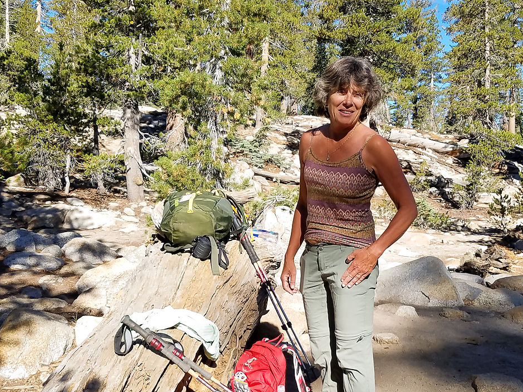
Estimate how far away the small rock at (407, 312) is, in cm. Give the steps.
Edges: (394, 313), (418, 315)
Physical size ~ 30.9 cm
Apparent size = sqrt((418 - 394)**2 + (315 - 313)**2) = 24 px
Focal length ~ 460 px
Distance from the camera = focal length * physical size / apparent size = 460 * 30.9 / 24 = 592.2 cm
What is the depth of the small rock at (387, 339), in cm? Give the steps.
Edges: (373, 338), (398, 337)
Physical size ~ 28.7 cm
Apparent size = sqrt((398 - 373)**2 + (338 - 337)**2) = 25 px
Distance from the camera = focal length * physical size / apparent size = 460 * 28.7 / 25 = 528.1 cm
